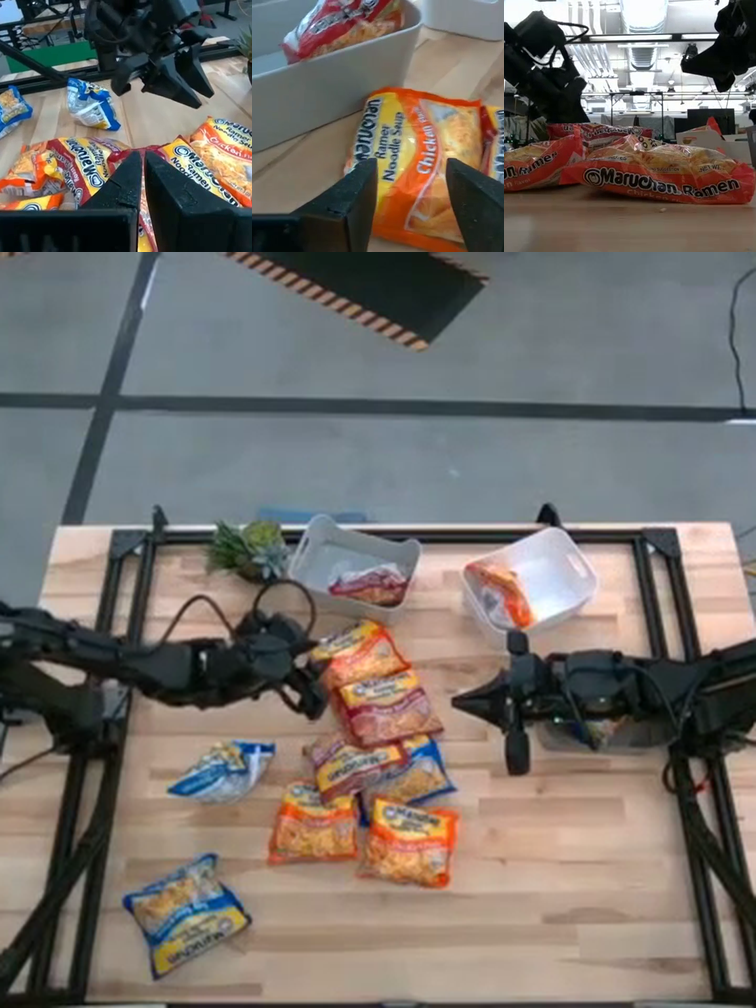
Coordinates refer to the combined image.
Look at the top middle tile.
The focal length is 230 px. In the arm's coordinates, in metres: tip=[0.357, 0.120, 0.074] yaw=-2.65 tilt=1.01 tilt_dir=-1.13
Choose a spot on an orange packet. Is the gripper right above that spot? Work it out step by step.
Orange packet: pixel (421, 157)
Going straight down, the gripper lands at: (403, 196)
Error right in the image ≈ 0.014 m
Error up in the image ≈ 0.029 m
Image right, in the arm's axes = (cos(yaw), sin(yaw)) = (cos(-2.65), sin(-2.65)) = (-0.882, -0.472)
Image up, in the arm's axes = (-sin(yaw), cos(yaw)) = (0.472, -0.882)
Move = error right · image right + error up · image up = 0.014 · (-0.882, -0.472) + 0.029 · (0.472, -0.882) = (0.001, -0.032) m
Goal = tip + move = (0.357, 0.120) + (0.001, -0.032) = (0.358, 0.088) m
Length of the move = √(0.001² + (-0.032)²) = 0.032 m
Lined up (within 0.02 m)? 0.032 ≥ 0.02, so no
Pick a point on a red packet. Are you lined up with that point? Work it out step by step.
Red packet: pixel (344, 17)
Going straight down, the gripper lands at: (403, 196)
Error right in the image ≈ -0.046 m
Error up in the image ≈ 0.117 m
Image right, in the arm's axes = (cos(yaw), sin(yaw)) = (cos(-2.65), sin(-2.65)) = (-0.882, -0.472)
Image up, in the arm's axes = (-sin(yaw), cos(yaw)) = (0.472, -0.882)
Move = error right · image right + error up · image up = -0.046 · (-0.882, -0.472) + 0.117 · (0.472, -0.882) = (0.096, -0.081) m
Goal = tip + move = (0.357, 0.120) + (0.096, -0.081) = (0.453, 0.039) m
Length of the move = √(0.096² + (-0.081)²) = 0.126 m
Lined up (within 0.02 m)? 0.126 ≥ 0.02, so no
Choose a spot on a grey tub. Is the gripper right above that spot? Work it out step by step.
Grey tub: pixel (300, 84)
Going straight down, the gripper lands at: (403, 196)
Error right in the image ≈ -0.072 m
Error up in the image ≈ 0.066 m
Image right, in the arm's axes = (cos(yaw), sin(yaw)) = (cos(-2.65), sin(-2.65)) = (-0.882, -0.472)
Image up, in the arm's axes = (-sin(yaw), cos(yaw)) = (0.472, -0.882)
Move = error right · image right + error up · image up = -0.072 · (-0.882, -0.472) + 0.066 · (0.472, -0.882) = (0.095, -0.024) m
Goal = tip + move = (0.357, 0.120) + (0.095, -0.024) = (0.452, 0.096) m
Length of the move = √(0.095² + (-0.024)²) = 0.098 m
Lined up (within 0.02 m)? 0.098 ≥ 0.02, so no
